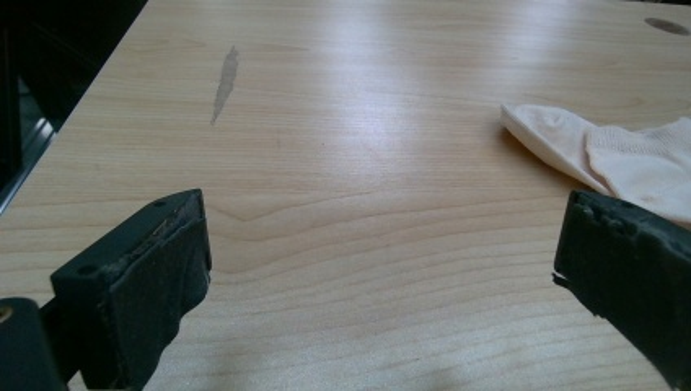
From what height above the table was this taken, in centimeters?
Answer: About 11.7 centimeters
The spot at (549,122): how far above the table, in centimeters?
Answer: About 1.5 centimeters
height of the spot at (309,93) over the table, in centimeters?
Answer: About 0.0 centimeters
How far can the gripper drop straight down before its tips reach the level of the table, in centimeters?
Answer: About 3.1 centimeters
